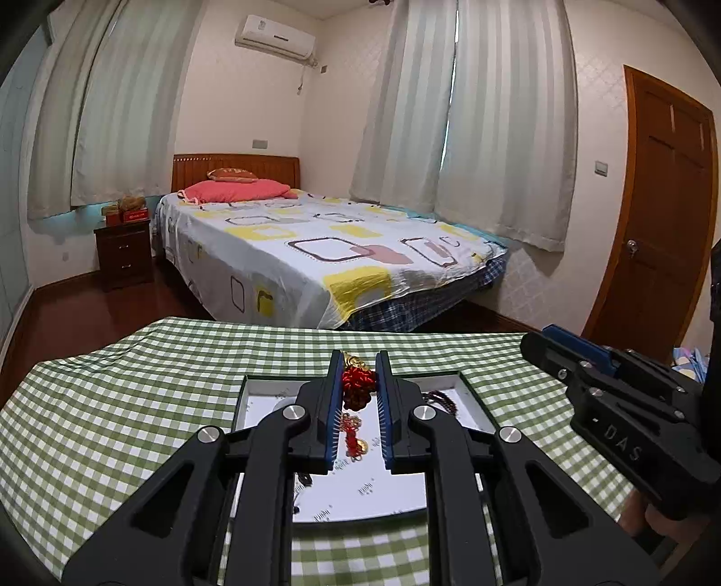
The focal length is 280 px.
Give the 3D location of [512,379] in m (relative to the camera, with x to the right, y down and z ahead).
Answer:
(0.287, 0.168, 0.451)

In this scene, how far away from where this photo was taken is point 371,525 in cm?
20.2

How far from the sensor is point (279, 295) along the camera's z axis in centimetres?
68.9

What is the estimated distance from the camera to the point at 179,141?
67.72 inches

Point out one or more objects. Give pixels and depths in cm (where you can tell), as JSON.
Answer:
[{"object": "bed", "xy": [316, 253], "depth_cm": 77.6}, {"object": "wooden door", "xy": [667, 203]}, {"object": "green checked cloth", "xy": [113, 406]}, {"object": "red knotted charm", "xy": [357, 388], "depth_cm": 10.9}, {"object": "dark nightstand", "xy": [124, 255], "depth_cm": 142.7}, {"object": "white-lined jewelry box", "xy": [444, 383], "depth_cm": 41.2}]

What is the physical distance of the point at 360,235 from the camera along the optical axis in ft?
3.590

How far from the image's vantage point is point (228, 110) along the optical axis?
1943 mm

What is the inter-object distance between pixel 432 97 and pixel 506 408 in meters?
1.970

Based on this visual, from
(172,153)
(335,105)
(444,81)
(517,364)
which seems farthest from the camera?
(335,105)

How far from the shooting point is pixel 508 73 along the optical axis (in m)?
1.157

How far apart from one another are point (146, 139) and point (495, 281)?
9.191 ft

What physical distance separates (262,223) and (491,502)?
46.22 inches

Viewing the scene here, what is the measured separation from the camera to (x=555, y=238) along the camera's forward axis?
132.0cm

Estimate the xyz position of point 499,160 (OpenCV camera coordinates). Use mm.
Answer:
(846, -792, 1405)

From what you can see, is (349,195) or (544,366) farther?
(349,195)

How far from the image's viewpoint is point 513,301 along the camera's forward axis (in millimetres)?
1650

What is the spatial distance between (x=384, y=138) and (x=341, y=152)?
0.567 metres

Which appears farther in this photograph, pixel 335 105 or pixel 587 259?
pixel 335 105
